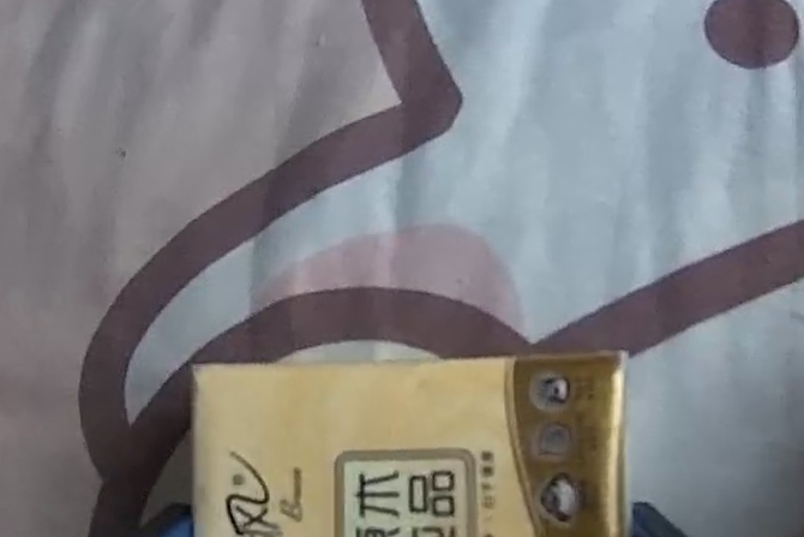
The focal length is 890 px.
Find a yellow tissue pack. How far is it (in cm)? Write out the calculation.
Position in the image: (387, 515)
Edges: (194, 520), (627, 513)
Size in pixels = √((627 − 194)² + (520 − 513)²) = 433 px
Physical size ≈ 6.1 cm
Depth = focal length × physical size / size in pixels = 890 × 6.1 / 433 = 12.5 cm
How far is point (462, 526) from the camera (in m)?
0.119
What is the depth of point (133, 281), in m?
0.186
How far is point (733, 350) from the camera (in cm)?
15.9
